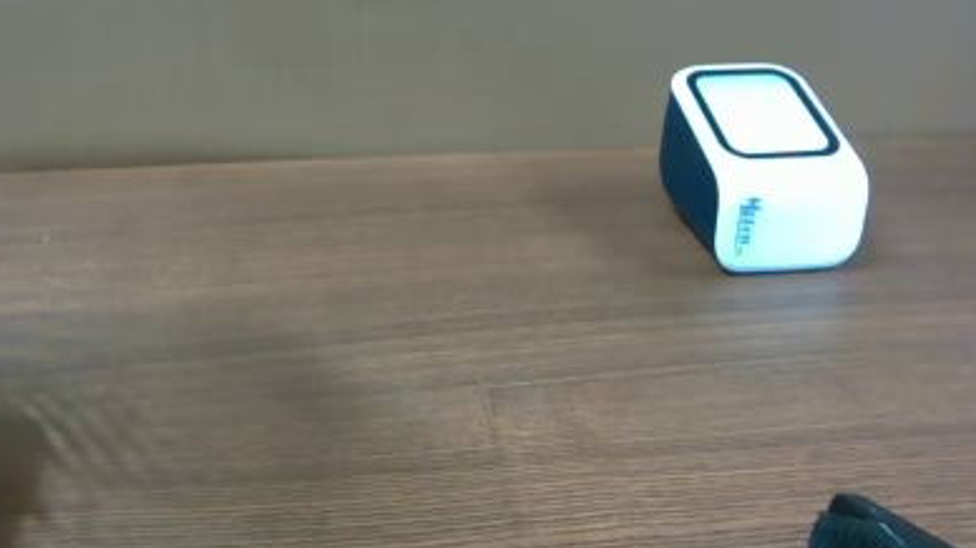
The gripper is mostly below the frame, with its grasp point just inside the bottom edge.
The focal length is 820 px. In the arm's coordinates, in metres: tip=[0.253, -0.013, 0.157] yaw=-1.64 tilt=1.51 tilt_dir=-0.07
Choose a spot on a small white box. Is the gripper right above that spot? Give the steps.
Small white box: pixel (763, 169)
Where the gripper would land: below the image
Offset right in the image ≈ 0.201 m
Offset up in the image ≈ 0.352 m
Image right, in the arm's axes = (cos(yaw), sin(yaw)) = (cos(-1.64), sin(-1.64)) = (-0.069, -0.998)
Image up, in the arm's axes = (-sin(yaw), cos(yaw)) = (0.998, -0.069)
Move = offset right * image right + offset up * image up = 0.201 * (-0.069, -0.998) + 0.352 * (0.998, -0.069) = (0.337, -0.225) m
Goal = tip + move = (0.253, -0.013) + (0.337, -0.225) = (0.590, -0.238) m
Length of the move = sqrt(0.337^2 + (-0.225)^2) = 0.405 m
Lined up (within 0.02 m)? 0.405 >= 0.02, so no
